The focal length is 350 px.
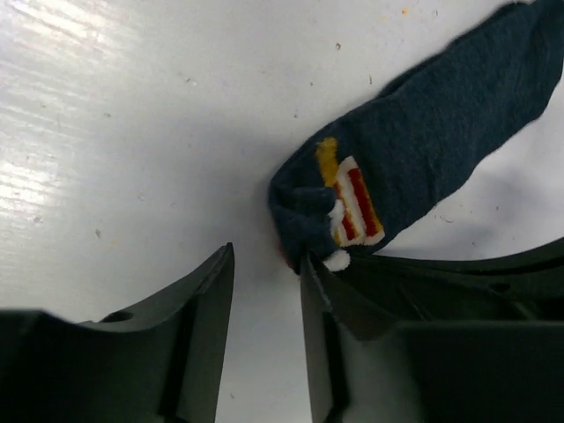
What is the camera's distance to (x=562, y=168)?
0.273 m

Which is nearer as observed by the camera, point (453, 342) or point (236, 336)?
point (453, 342)

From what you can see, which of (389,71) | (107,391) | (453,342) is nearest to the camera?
(453,342)

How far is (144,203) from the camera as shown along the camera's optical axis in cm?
15.5

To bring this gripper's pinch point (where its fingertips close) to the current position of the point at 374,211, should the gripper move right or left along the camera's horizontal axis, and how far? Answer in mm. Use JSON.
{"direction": "right", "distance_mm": 58}

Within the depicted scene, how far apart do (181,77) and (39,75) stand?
0.052 meters

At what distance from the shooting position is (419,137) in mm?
186

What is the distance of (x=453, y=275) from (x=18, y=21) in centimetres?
20.7

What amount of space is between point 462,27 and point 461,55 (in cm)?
1.9

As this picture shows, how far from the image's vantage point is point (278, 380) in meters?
0.218

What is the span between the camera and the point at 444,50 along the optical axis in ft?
0.638

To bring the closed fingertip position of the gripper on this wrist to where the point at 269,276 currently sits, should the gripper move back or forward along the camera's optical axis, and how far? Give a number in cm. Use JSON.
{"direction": "forward", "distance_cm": 4.3}

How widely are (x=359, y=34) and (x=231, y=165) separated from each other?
3.62 inches

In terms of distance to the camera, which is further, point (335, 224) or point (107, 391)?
point (335, 224)

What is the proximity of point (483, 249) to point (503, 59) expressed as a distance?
0.444 ft

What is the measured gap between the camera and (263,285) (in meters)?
0.193

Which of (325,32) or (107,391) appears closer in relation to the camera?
(107,391)

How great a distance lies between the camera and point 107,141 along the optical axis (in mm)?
142

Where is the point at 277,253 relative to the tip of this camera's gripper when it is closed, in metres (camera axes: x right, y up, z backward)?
(0.004, -0.004, -0.041)

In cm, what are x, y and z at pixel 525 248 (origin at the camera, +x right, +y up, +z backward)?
(20.4, -2.9, -28.4)

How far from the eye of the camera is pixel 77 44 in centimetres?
12.9

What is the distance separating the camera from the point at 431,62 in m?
0.189

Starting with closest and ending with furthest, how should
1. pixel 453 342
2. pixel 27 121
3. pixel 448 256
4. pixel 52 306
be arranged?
pixel 453 342
pixel 27 121
pixel 52 306
pixel 448 256

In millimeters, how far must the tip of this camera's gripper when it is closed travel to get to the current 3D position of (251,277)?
44

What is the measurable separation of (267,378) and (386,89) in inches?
7.27

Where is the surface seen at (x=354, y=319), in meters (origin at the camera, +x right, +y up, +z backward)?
(0.016, -0.023, -0.075)

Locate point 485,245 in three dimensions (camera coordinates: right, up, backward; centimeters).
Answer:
(15.6, -2.4, -26.2)
